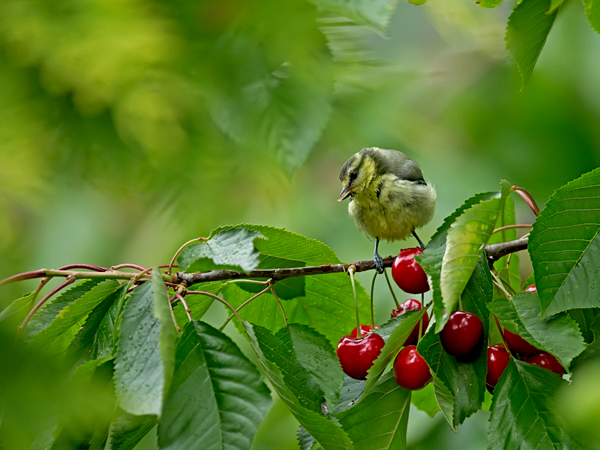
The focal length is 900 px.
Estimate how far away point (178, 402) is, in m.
0.339
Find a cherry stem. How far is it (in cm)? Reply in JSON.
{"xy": [356, 304], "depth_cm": 43.6}
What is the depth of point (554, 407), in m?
0.375
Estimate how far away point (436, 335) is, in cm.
39.8
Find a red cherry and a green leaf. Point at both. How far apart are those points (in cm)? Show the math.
Red cherry: pixel (496, 364), depth ≈ 41.1 cm
Green leaf: pixel (590, 236), depth ≈ 38.9 cm
Offset in the image plane ≈ 6.9 cm
Depth offset = 41.1 − 38.9 = 2.2 cm
Straight-line distance = √(offset in the image plane² + depth offset²) = √(6.9² + 2.2²) = 7.2 cm
